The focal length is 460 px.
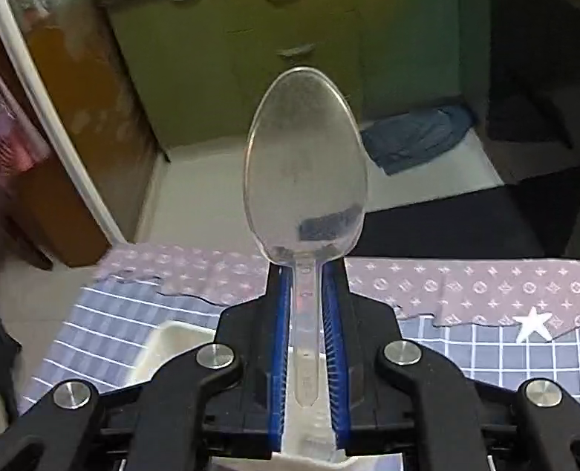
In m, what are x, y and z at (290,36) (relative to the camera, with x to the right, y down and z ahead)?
(-0.002, -0.705, 1.525)

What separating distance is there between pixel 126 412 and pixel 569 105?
113.7 cm

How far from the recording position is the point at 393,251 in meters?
1.405

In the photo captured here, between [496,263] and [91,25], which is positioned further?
[91,25]

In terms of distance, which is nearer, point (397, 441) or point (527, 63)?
point (397, 441)

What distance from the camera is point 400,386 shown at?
0.265ft

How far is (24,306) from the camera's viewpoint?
1.520 m

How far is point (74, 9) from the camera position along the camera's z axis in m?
1.237

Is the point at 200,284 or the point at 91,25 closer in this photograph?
the point at 200,284

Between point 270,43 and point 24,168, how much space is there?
954mm

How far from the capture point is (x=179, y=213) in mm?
1720

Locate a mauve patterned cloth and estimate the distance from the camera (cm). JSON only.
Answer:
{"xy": [489, 287], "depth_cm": 43.4}

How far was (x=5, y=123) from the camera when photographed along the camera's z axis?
104.1 cm

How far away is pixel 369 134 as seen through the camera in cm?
180.9

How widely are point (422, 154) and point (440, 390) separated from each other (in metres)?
1.691

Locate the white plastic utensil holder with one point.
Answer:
(183, 347)

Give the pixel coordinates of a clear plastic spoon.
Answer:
(306, 172)

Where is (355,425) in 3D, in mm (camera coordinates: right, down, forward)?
(11, 33, 73)

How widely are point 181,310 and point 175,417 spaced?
1.443ft

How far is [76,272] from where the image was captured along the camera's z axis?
1.598 m
